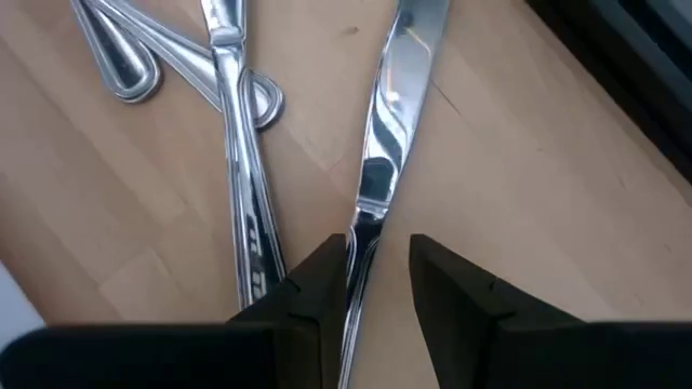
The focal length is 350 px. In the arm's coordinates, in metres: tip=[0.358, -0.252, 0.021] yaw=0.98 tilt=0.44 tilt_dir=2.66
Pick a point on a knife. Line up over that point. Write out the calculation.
Knife: at (386, 141)
Going straight down, the gripper lands at: (375, 249)
Gap right in the image ≈ 0.003 m
Gap up in the image ≈ 0.040 m
Image right, in the arm's axes = (cos(yaw), sin(yaw)) = (cos(0.98), sin(0.98)) = (0.557, 0.830)
Image up, in the arm's axes = (-sin(yaw), cos(yaw)) = (-0.830, 0.557)
Move = gap right * image right + gap up * image up = 0.003 * (0.557, 0.830) + 0.040 * (-0.830, 0.557) = (-0.032, 0.025) m
New position = tip + move = (0.358, -0.252) + (-0.032, 0.025) = (0.326, -0.227) m
Distance to move = sqrt((-0.032)^2 + 0.025^2) = 0.041 m
Lined up to begin with (within 0.02 m)? 0.041 >= 0.02, so no
